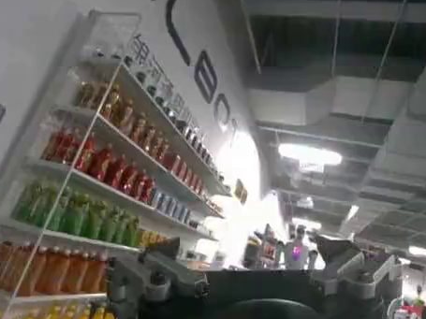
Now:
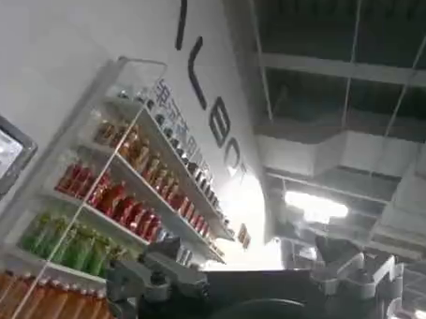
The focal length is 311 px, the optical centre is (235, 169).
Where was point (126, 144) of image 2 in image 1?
[108, 105]
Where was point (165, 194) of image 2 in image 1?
[155, 154]
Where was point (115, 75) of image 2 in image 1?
[88, 31]
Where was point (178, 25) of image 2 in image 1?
out of view
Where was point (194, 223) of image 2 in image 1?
[188, 181]
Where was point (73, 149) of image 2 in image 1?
[53, 114]
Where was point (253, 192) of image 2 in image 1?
[246, 146]
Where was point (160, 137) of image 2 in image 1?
[144, 97]
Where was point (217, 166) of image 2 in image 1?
[207, 122]
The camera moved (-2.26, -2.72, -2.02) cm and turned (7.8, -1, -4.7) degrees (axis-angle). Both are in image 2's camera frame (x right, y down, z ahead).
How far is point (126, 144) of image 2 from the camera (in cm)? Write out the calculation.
Match in image 1: (108, 105)
Lens distortion: small
Without the rotation = (108, 105) rotated by (-7.8, 1, 4.7) degrees = (121, 139)
Shift in x = 121 − 126 = -5 px, too small to triangulate
Depth by eye ≈ 178.6 cm
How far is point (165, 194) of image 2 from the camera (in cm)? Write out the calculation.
Match in image 1: (155, 154)
Lens distortion: small
Without the rotation = (155, 154) rotated by (-7.8, 1, 4.7) degrees = (160, 190)
Shift in x = 160 − 165 = -5 px, too small to triangulate
Depth by eye ≈ 229.7 cm
